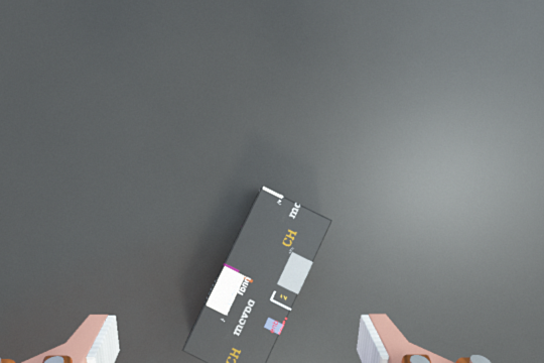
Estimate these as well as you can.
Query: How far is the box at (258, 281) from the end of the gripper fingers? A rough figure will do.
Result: 76 mm
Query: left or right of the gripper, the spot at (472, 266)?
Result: Right
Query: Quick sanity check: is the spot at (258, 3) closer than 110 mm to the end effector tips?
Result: No
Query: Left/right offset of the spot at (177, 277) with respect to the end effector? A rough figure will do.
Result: 36 mm left
